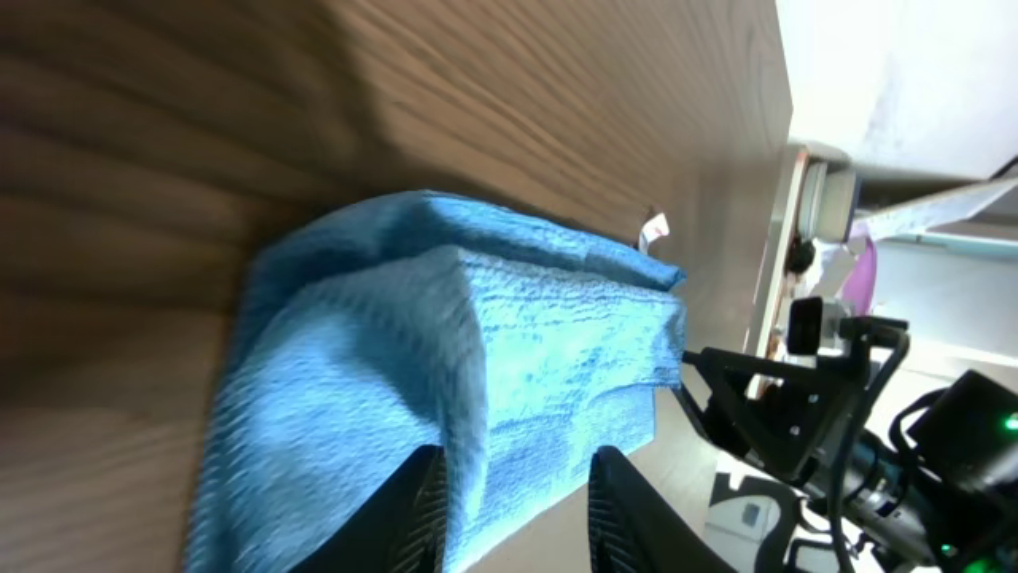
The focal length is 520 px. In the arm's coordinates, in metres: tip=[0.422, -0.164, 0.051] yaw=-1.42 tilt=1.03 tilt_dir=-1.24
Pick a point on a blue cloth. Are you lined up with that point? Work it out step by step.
Blue cloth: at (454, 325)
Where the gripper would land, going straight down: (326, 397)
Offset right in the image ≈ 0.018 m
Offset up in the image ≈ 0.018 m
Image right, in the arm's axes = (cos(yaw), sin(yaw)) = (cos(-1.42), sin(-1.42)) = (0.150, -0.989)
Image up, in the arm's axes = (-sin(yaw), cos(yaw)) = (0.989, 0.150)
Move = offset right · image right + offset up · image up = 0.018 · (0.150, -0.989) + 0.018 · (0.989, 0.150) = (0.021, -0.015) m
Target = tip + move = (0.422, -0.164) + (0.021, -0.015) = (0.443, -0.179) m
Length of the move = √(0.021² + (-0.015)²) = 0.026 m
Lined up (within 0.02 m)? 0.026 ≥ 0.02, so no
